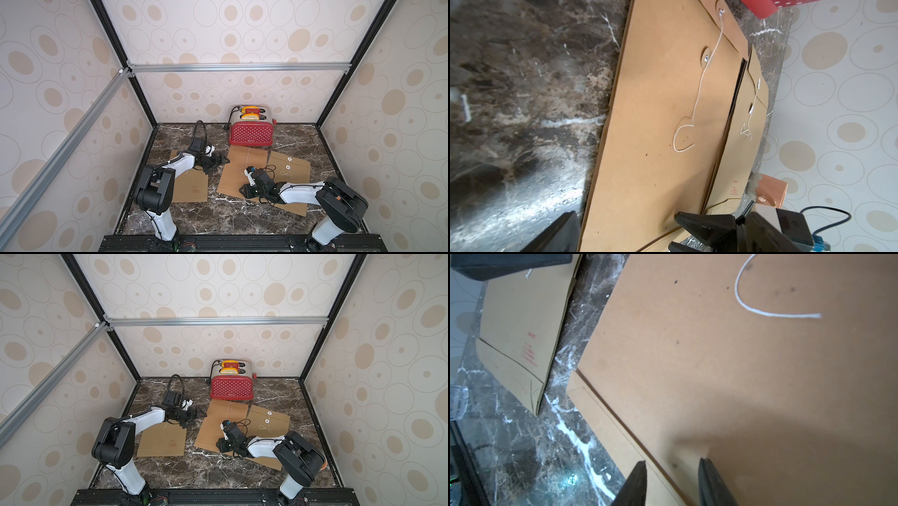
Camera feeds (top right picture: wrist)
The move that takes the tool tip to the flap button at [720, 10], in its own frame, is 0.079 m to the right, 0.113 m up and 0.198 m forward.
